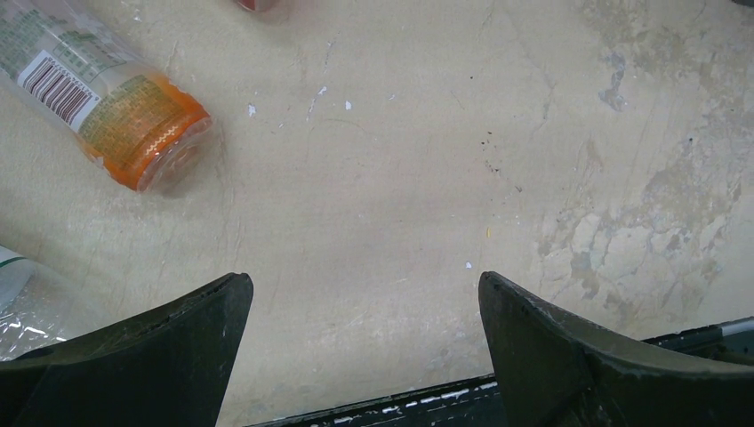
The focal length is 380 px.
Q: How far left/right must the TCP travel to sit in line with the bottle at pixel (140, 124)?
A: It's 11.8 cm left.
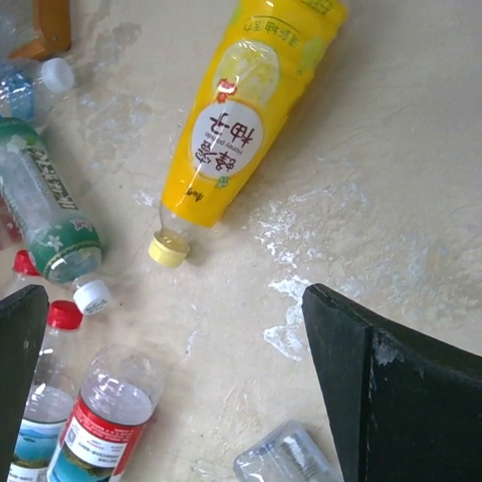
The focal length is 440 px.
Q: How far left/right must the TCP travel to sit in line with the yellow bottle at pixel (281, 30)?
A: It's 6.4 cm right.
